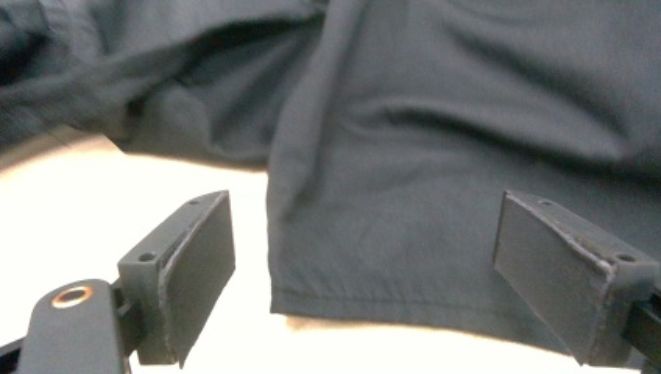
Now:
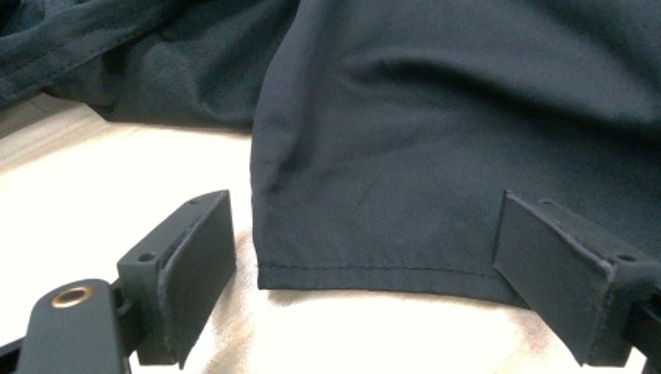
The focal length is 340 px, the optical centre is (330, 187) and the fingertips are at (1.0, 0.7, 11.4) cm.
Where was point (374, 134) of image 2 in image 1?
[377, 173]
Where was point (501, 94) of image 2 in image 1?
[492, 137]
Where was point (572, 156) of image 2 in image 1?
[556, 190]
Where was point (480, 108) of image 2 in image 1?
[472, 150]
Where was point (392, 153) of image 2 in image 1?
[392, 190]
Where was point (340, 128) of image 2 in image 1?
[346, 166]
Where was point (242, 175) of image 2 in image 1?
[252, 204]
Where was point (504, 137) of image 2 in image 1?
[493, 177]
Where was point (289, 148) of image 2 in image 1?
[303, 179]
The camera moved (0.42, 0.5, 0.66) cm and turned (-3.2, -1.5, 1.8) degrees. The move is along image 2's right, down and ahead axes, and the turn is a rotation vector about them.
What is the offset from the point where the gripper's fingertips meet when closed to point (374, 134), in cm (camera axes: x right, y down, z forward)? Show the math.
Match in image 1: (377, 173)
Lens distortion: small
Corrected for the turn = (377, 173) rotated by (3.2, 1.5, -1.8) degrees = (386, 152)
Parallax in y = 152 - 134 = 18 px
Pixels from centre = 152 - 187 = -35 px
Depth = (focal length * move down - pixels from centre * move ahead) / parallax = (340 * 0.5 - (-35) * 0.66) / 18 = (170 - (-23.1)) / 18 = 193.1 / 18 = 10.7 cm
Right of the camera = (x - centre x) * depth / focal length = (374 - 330) * 10.7 / 340 = 1.4 cm
Down from the camera = (y - centre y) * depth / focal length = (134 - 187) * 10.7 / 340 = -1.7 cm
From the fingertips = (right, down, depth) - fingertips = (1.4, -1.7, 10.7) - (1.0, 0.7, 11.4) = (0.4, -2.4, -0.7) cm
If I closed now, would that point be between the fingertips? no
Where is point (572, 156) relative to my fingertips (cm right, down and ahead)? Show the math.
Match in image 1: (556, 190)
Lens distortion: small
Corrected for the turn = (556, 190) rotated by (3.2, 1.5, -1.8) degrees = (569, 163)
Parallax in y = 163 - 156 = 7 px, too small to triangulate
Depth by eye ~ 10.7 cm
Right of the camera = (x - centre x) * depth / focal length = (572 - 330) * 10.7 / 340 = 7.6 cm
Down from the camera = (y - centre y) * depth / focal length = (156 - 187) * 10.7 / 340 = -1.0 cm
From the fingertips = (right, down, depth) - fingertips = (7.6, -1.0, 10.7) - (1.0, 0.7, 11.4) = (6.6, -1.7, -0.7) cm
If I closed now, would that point be between the fingertips? no
